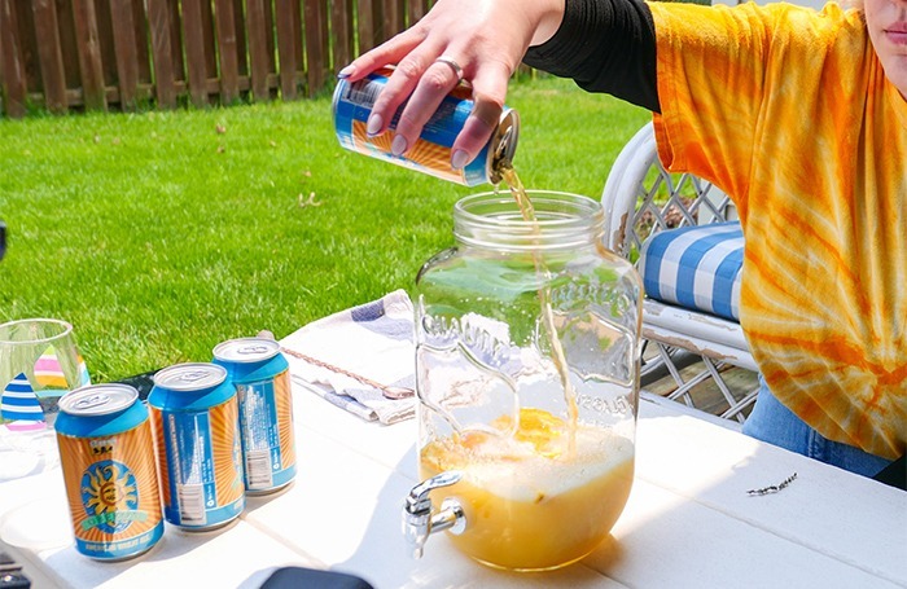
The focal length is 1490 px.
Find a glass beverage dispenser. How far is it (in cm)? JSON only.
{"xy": [525, 382], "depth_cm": 110.0}
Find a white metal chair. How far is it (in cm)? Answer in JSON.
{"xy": [664, 322], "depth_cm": 180.7}
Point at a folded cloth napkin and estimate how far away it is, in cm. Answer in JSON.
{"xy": [359, 356], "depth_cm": 136.0}
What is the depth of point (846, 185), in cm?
122.0
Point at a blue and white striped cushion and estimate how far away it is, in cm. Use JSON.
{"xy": [696, 267], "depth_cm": 179.2}
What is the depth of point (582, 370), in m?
1.110
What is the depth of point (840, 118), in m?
1.230
